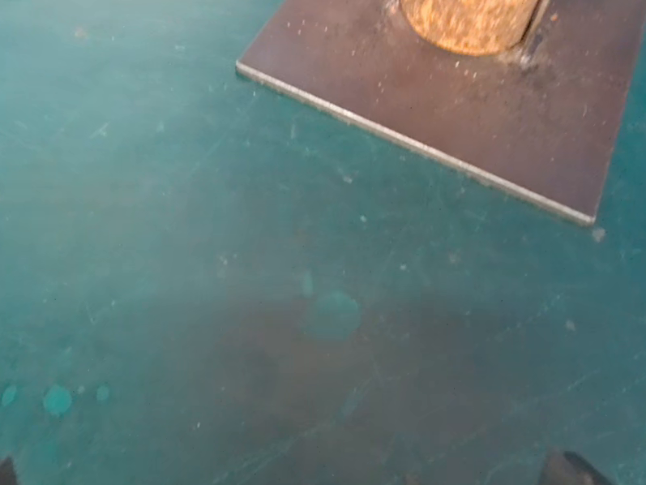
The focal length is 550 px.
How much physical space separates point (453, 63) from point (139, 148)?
143 millimetres

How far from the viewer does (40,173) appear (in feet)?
0.669

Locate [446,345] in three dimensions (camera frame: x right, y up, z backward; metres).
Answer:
(0.039, -0.031, -0.189)

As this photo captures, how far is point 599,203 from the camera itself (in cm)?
22.0

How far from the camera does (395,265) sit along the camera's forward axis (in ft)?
0.659

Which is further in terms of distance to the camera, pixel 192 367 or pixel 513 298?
pixel 513 298

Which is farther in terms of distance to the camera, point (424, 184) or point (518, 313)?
point (424, 184)

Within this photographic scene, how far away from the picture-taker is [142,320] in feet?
0.593

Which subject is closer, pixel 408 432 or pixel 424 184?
pixel 408 432

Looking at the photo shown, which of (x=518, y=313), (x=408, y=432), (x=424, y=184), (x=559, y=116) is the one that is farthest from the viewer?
(x=559, y=116)

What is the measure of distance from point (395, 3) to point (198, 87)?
0.107m

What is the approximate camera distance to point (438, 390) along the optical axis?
0.182 metres

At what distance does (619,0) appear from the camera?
0.281 m

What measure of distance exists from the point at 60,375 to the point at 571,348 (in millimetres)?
168

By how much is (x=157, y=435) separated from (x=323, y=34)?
0.176 metres

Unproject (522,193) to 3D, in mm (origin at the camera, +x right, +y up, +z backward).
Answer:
(75, 19, -218)

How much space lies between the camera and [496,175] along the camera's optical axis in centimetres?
22.0

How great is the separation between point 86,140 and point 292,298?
0.106 meters

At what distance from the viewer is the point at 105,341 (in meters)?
0.176

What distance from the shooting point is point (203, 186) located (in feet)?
0.681

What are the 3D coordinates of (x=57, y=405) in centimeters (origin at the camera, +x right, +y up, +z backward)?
(-8.4, -4.7, -16.6)

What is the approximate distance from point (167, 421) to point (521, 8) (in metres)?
0.211

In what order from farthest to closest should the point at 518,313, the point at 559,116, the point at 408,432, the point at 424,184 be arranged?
the point at 559,116
the point at 424,184
the point at 518,313
the point at 408,432
